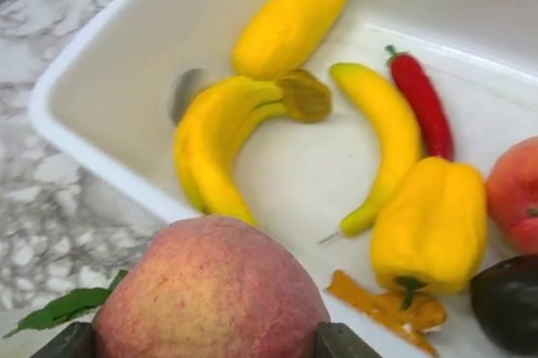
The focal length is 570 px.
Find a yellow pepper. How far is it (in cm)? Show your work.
Position in the image: (429, 240)
Opposite edges: (428, 158), (428, 292)
Size in pixels = 292 - 158 = 134 px
True size ≈ 8.8 cm
Distance = focal length · true size / size in pixels = 570 · 8.8 / 134 = 37.4 cm
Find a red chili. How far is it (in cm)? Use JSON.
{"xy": [409, 77], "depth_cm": 44.3}
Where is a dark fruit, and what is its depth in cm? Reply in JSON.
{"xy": [525, 298], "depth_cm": 32.3}
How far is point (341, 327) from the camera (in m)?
0.14
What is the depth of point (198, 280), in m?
0.14
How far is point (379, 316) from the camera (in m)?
0.38
